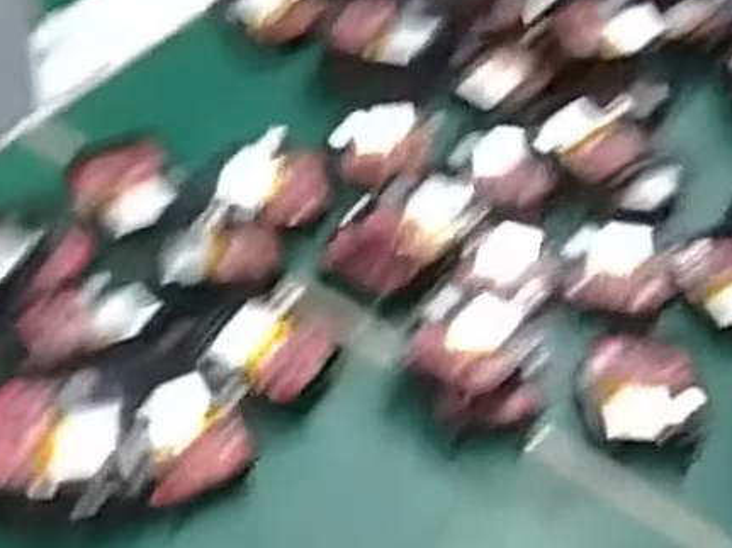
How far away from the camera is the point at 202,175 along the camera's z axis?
43.8 centimetres

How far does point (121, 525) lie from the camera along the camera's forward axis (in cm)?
34.6

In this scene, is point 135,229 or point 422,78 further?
point 422,78

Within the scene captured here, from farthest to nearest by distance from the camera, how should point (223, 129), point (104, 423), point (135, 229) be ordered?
point (223, 129), point (135, 229), point (104, 423)

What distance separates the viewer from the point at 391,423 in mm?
383

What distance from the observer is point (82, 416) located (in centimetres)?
33.8

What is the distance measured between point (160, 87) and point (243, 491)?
0.598 feet

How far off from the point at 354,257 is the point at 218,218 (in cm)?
5.0

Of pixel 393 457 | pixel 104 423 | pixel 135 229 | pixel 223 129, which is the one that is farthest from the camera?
pixel 223 129

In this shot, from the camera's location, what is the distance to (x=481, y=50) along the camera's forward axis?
0.499m

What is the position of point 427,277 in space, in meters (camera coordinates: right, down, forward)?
(0.020, 0.001, 0.410)

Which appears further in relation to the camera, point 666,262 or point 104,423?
point 666,262

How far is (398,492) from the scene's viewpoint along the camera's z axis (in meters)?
0.370

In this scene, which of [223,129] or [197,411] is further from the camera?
[223,129]

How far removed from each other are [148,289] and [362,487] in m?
0.092

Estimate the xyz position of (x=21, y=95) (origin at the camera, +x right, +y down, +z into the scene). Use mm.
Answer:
(-126, -65, 439)

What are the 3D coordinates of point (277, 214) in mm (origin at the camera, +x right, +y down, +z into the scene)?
(-32, -21, 433)

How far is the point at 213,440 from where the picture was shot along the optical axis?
1.176 ft

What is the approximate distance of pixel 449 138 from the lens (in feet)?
1.546

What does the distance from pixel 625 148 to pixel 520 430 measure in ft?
0.456

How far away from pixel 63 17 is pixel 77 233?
0.446 ft

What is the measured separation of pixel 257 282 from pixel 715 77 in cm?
22.7

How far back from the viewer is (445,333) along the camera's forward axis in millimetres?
392
